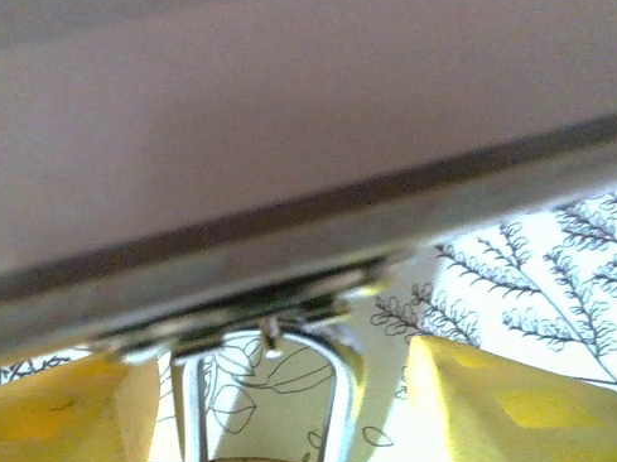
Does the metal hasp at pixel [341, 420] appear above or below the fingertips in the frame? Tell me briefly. The metal hasp at pixel [341, 420] appears below the fingertips in the frame.
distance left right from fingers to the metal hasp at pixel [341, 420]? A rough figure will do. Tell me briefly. From here, 12 mm right.
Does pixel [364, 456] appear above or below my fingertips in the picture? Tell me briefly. In the picture, pixel [364, 456] is below the fingertips.
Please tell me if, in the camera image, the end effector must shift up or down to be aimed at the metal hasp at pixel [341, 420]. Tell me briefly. Move the hand down.
